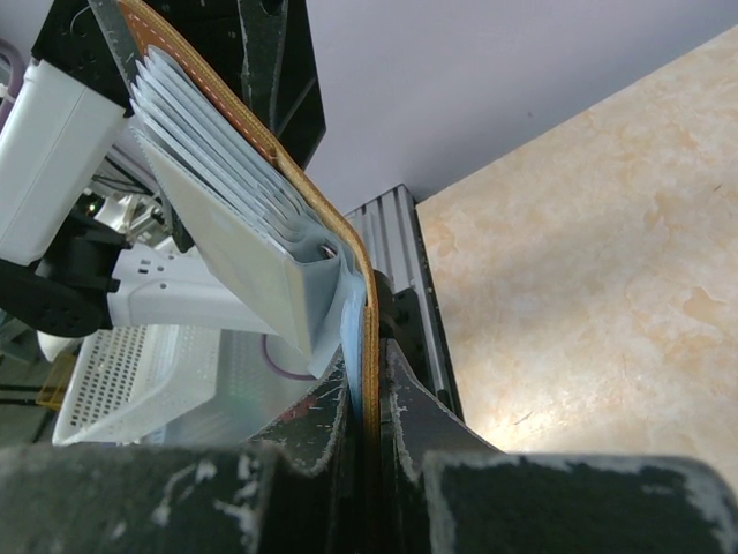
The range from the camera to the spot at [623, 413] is 0.421 m.
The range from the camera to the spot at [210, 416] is 0.739 m.
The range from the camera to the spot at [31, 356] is 3.244 m.
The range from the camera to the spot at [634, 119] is 0.586 m.
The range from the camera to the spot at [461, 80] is 0.653 m.
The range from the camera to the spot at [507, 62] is 0.637 m.
